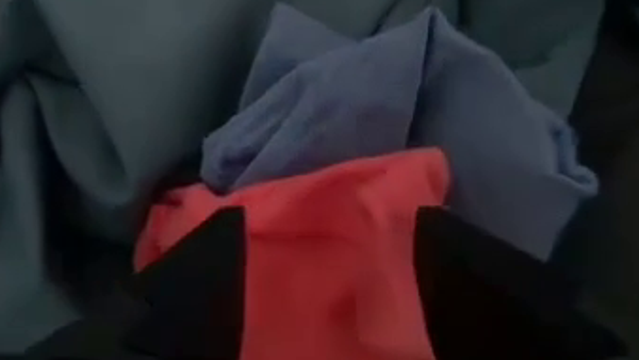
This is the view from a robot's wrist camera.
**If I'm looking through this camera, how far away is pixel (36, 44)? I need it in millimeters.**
216 millimeters.

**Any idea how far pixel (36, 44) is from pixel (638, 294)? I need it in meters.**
0.223 meters.

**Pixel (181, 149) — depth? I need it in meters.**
0.206 meters.

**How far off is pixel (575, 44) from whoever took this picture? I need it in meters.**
0.235 meters.

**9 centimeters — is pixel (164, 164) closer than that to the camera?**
No.

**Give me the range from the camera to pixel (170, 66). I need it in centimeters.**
19.8 centimeters.

